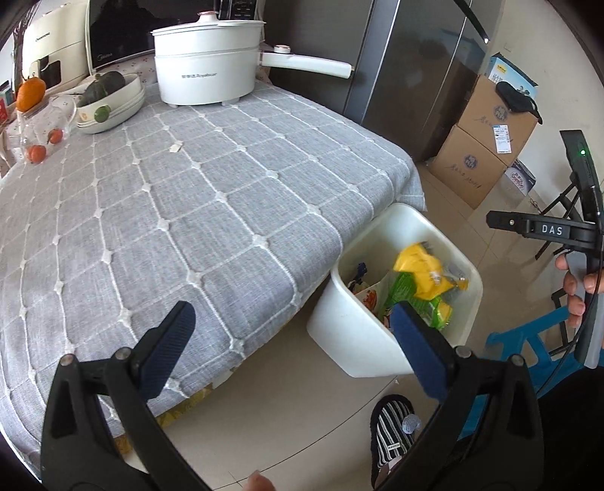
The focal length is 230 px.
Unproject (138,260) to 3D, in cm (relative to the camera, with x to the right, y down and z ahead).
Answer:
(-14.0, 2.0, 17.7)

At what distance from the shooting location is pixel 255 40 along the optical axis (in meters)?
0.315

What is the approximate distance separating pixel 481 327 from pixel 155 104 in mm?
1079

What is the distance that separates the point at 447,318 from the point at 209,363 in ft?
0.976

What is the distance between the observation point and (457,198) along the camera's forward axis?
2.928 feet

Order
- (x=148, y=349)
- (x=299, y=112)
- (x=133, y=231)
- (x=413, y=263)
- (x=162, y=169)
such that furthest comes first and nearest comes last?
(x=299, y=112) > (x=413, y=263) > (x=162, y=169) > (x=133, y=231) > (x=148, y=349)

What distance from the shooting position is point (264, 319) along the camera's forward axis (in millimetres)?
190

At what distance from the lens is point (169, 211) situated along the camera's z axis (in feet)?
0.713

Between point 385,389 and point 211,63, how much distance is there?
0.728 m

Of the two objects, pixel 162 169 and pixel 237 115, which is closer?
pixel 162 169

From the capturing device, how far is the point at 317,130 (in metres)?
0.360

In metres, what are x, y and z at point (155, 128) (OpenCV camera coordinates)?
(-0.236, -0.191, 0.316)

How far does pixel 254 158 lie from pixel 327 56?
0.479 meters

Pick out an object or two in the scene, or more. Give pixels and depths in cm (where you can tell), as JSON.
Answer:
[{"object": "grey quilted tablecloth", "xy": [170, 211], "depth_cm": 21.8}, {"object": "white pot", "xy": [211, 64], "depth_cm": 29.8}, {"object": "blue stool", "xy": [529, 340]}, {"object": "striped slipper", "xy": [392, 426], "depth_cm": 30.8}]

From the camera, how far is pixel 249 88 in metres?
0.403

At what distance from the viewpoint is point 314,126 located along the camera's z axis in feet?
1.202

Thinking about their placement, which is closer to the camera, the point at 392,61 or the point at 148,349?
the point at 148,349

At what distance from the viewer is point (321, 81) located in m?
0.561
